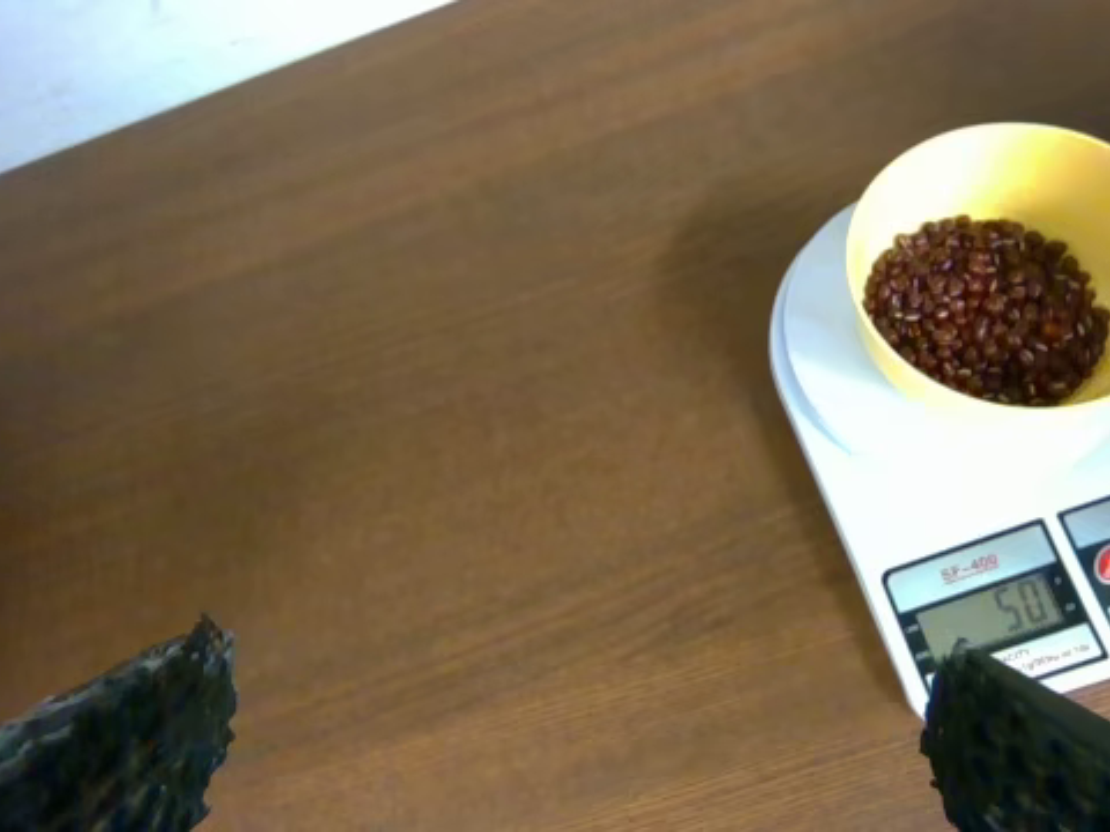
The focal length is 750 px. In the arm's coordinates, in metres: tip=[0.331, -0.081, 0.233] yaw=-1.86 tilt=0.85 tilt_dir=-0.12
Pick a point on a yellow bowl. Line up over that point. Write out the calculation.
Yellow bowl: pixel (1037, 174)
Where the gripper would land: (698, 706)
Gap right in the picture ≈ 0.148 m
Gap up in the picture ≈ 0.197 m
Picture right, in the arm's axes = (cos(yaw), sin(yaw)) = (cos(-1.86), sin(-1.86)) = (-0.285, -0.958)
Picture up, in the arm's axes = (-sin(yaw), cos(yaw)) = (0.958, -0.285)
Move = gap right · picture right + gap up · picture up = 0.148 · (-0.285, -0.958) + 0.197 · (0.958, -0.285) = (0.147, -0.198) m
New position = tip + move = (0.331, -0.081) + (0.147, -0.198) = (0.478, -0.279) m
Distance to move = √(0.147² + (-0.198)²) = 0.247 m
Already lined up (within 0.02 m)? 0.247 ≥ 0.02, so no
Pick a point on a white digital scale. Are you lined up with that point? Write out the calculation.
White digital scale: pixel (1097, 558)
Where the gripper would land: (698, 706)
Gap right in the picture ≈ 0.158 m
Gap up in the picture ≈ 0.053 m
Picture right, in the arm's axes = (cos(yaw), sin(yaw)) = (cos(-1.86), sin(-1.86)) = (-0.285, -0.958)
Picture up, in the arm's axes = (-sin(yaw), cos(yaw)) = (0.958, -0.285)
Move = gap right · picture right + gap up · picture up = 0.158 · (-0.285, -0.958) + 0.053 · (0.958, -0.285) = (0.006, -0.166) m
New position = tip + move = (0.331, -0.081) + (0.006, -0.166) = (0.337, -0.247) m
Distance to move = √(0.006² + (-0.166)²) = 0.166 m
Lined up (within 0.02 m)? 0.166 ≥ 0.02, so no
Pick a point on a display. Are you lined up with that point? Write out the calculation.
Display: pixel (1004, 611)
Where the gripper would land: (698, 706)
Gap right in the picture ≈ 0.121 m
Gap up in the picture ≈ 0.035 m
Picture right, in the arm's axes = (cos(yaw), sin(yaw)) = (cos(-1.86), sin(-1.86)) = (-0.285, -0.958)
Picture up, in the arm's axes = (-sin(yaw), cos(yaw)) = (0.958, -0.285)
Move = gap right · picture right + gap up · picture up = 0.121 · (-0.285, -0.958) + 0.035 · (0.958, -0.285) = (-0.001, -0.126) m
New position = tip + move = (0.331, -0.081) + (-0.001, -0.126) = (0.330, -0.207) m
Distance to move = √((-0.001)² + (-0.126)²) = 0.126 m
Lined up (within 0.02 m)? 0.126 ≥ 0.02, so no
